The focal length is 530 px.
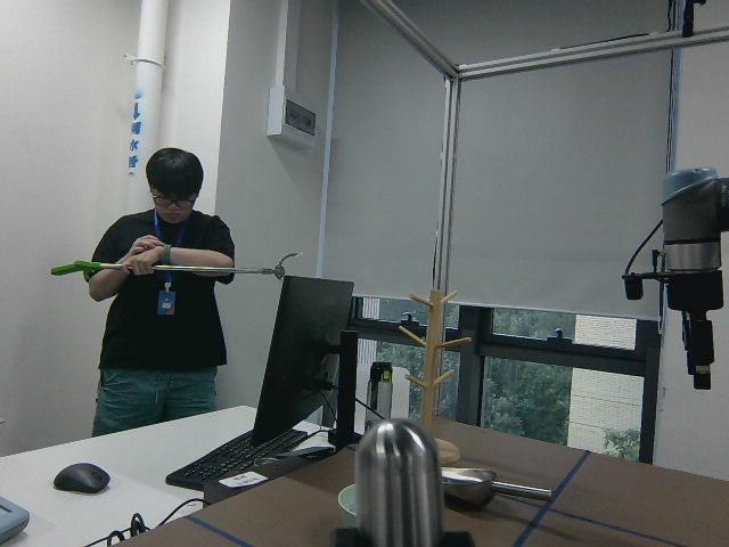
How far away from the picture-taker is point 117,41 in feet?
8.437

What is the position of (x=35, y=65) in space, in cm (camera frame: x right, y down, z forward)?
(-141.7, -90.9, 226.8)

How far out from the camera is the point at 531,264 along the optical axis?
245.6cm

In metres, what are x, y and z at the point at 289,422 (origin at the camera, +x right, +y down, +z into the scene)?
(-0.156, 0.302, 1.101)

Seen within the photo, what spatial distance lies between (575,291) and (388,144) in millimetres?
1208

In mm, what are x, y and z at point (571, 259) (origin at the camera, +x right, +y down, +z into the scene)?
(923, -78, 2374)

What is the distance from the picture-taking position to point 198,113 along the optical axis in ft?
7.931

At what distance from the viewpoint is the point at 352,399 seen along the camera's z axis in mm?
1195

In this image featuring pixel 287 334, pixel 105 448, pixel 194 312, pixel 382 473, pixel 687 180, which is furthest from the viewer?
pixel 194 312

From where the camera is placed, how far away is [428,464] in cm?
14.5

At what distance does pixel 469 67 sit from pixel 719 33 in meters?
0.542

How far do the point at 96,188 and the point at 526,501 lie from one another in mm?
2401

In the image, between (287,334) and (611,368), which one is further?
(611,368)

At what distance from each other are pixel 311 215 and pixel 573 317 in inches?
57.46

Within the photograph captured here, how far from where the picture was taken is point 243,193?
2.482m

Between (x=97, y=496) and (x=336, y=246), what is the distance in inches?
80.69

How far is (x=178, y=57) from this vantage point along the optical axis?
8.177 feet

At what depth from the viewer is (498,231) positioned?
253.6 cm

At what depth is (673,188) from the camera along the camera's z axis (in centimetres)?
79.1

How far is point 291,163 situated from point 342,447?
1874mm

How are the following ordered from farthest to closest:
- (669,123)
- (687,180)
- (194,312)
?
1. (669,123)
2. (194,312)
3. (687,180)

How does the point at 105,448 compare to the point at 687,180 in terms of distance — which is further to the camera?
the point at 105,448

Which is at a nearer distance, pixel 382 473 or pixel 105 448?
pixel 382 473
